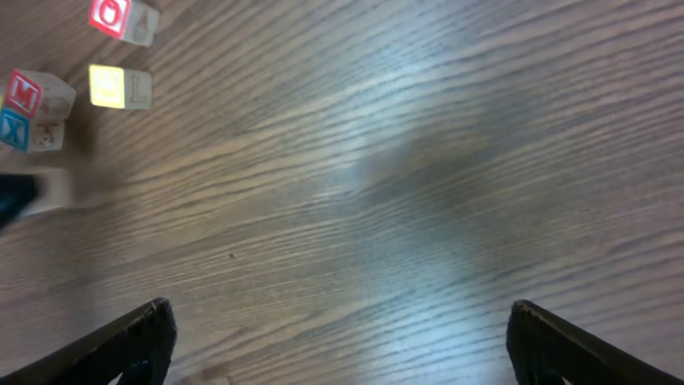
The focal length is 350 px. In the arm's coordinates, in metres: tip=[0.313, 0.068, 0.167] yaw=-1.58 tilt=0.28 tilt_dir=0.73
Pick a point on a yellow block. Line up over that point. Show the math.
Yellow block: at (108, 83)
Where the gripper would land: (384, 187)
Offset right in the image ≈ -0.209 m
Offset up in the image ≈ 0.076 m
Image right, in the arm's axes = (cos(yaw), sin(yaw)) = (cos(-1.58), sin(-1.58)) = (-0.009, -1.000)
Image up, in the arm's axes = (-sin(yaw), cos(yaw)) = (1.000, -0.009)
Move = offset right * image right + offset up * image up = -0.209 * (-0.009, -1.000) + 0.076 * (1.000, -0.009) = (0.078, 0.208) m
New position = tip + move = (0.313, 0.068) + (0.078, 0.208) = (0.391, 0.276) m
Distance to move = sqrt(0.078^2 + 0.208^2) = 0.222 m
Already lined up (within 0.02 m)? 0.222 >= 0.02, so no
